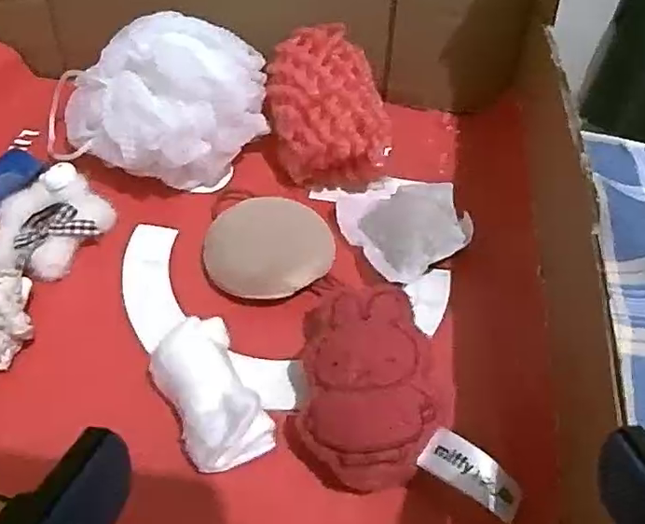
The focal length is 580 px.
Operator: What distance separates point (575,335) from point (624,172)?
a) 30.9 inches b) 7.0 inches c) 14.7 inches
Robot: b
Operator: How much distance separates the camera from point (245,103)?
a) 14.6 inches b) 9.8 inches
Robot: b
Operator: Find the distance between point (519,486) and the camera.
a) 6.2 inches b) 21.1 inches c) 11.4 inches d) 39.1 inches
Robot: a
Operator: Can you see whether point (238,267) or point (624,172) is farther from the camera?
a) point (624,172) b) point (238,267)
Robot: a
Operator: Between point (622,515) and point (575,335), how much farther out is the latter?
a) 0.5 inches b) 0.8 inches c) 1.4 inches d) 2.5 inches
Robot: d
